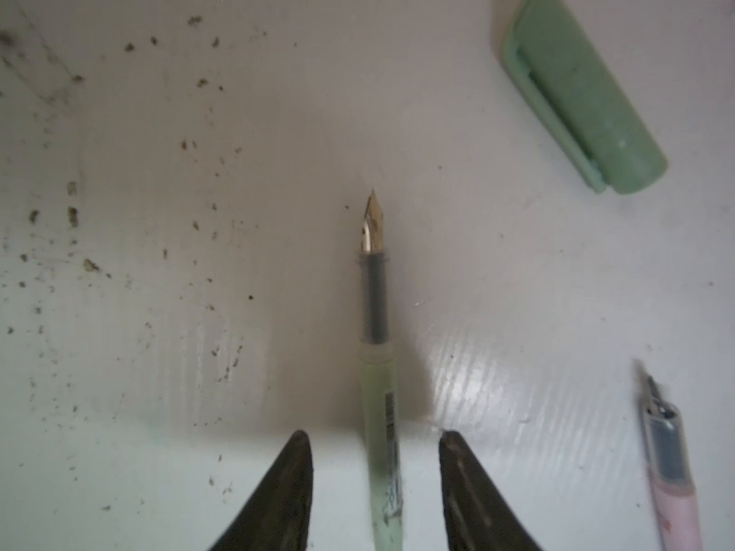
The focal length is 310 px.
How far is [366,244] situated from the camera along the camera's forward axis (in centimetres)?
9.4

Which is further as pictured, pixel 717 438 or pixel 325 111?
pixel 717 438

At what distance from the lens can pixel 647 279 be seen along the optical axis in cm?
9.6

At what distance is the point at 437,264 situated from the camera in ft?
0.312

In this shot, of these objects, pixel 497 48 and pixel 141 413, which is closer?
pixel 497 48

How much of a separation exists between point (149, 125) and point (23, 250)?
0.051m

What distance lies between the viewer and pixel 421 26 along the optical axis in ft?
0.267

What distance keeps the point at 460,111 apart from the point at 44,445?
0.165m

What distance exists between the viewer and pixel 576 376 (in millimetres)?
103

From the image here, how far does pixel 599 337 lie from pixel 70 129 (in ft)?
0.554

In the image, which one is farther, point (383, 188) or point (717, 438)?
point (717, 438)

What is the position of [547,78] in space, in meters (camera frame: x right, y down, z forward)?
(0.047, -0.048, 0.079)

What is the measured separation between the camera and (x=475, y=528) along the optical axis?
0.064 m

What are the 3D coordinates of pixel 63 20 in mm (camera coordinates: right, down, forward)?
(-77, -61, 81)

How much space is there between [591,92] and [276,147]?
3.39 inches

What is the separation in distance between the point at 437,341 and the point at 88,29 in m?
0.125

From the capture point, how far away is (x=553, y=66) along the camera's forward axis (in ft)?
0.254

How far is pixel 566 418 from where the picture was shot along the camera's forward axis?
0.107 m

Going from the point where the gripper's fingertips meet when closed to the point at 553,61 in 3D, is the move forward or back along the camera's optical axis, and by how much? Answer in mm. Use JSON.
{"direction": "back", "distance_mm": 17}

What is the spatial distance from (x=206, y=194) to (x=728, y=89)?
0.154m

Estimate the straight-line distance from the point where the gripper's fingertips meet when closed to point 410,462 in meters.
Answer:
0.025

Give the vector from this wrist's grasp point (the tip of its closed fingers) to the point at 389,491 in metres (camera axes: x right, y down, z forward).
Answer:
(0.005, 0.018, 0.010)

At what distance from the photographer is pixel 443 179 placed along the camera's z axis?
8.9cm

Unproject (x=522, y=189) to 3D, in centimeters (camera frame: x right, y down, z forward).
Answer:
(4.7, -2.4, 9.0)

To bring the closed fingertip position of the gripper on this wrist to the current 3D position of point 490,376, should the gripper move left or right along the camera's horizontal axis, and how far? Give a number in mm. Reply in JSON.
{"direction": "right", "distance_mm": 39}
